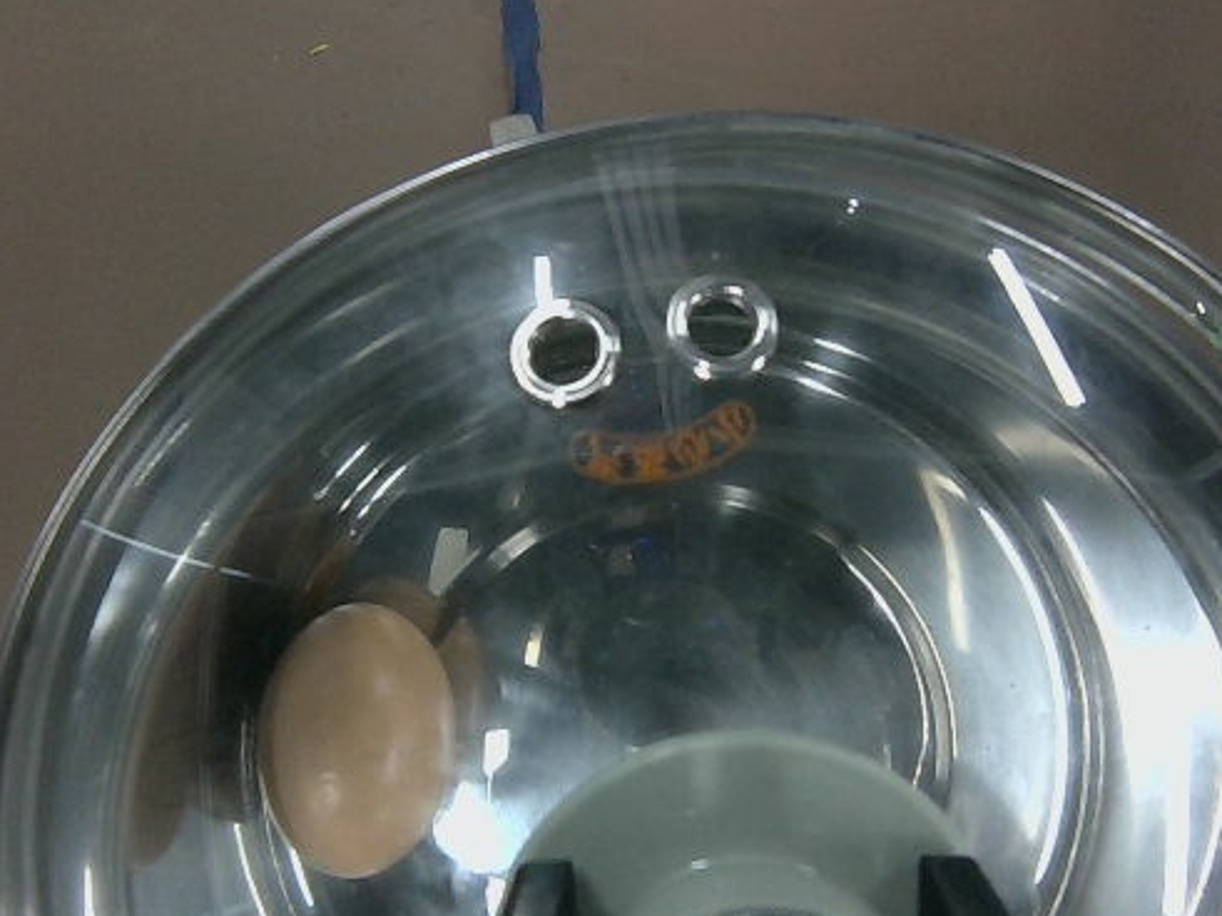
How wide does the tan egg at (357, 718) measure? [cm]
approx. 3.9 cm
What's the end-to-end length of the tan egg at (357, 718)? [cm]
approx. 5.8 cm
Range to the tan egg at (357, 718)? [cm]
approx. 24.0 cm
